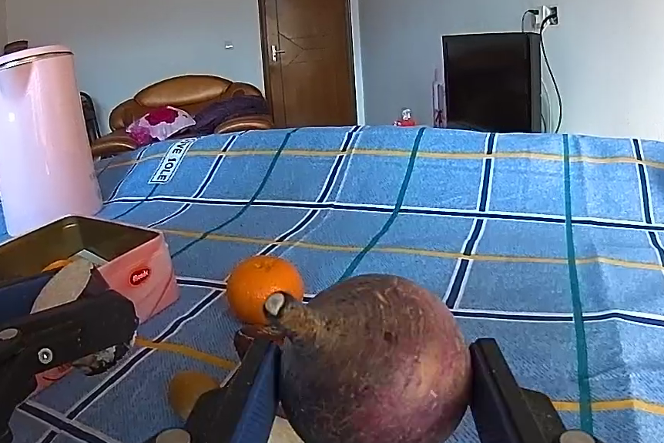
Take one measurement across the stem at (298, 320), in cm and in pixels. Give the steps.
Real span ≈ 1.4 cm
Opposite edges: (266, 299), (319, 335)
Apparent span = √((319 - 266)² + (335 - 299)²) = 64 px
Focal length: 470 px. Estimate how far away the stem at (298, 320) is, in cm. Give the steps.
Distance = focal length · real span / apparent span = 470 · 1.4 / 64 = 10.3 cm
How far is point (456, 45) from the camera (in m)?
2.026
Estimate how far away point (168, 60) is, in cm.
388.0
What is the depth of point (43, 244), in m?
0.338
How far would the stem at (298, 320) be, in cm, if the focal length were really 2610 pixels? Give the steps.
Distance = focal length · real span / apparent span = 2610 · 1.4 / 64 = 57.1 cm
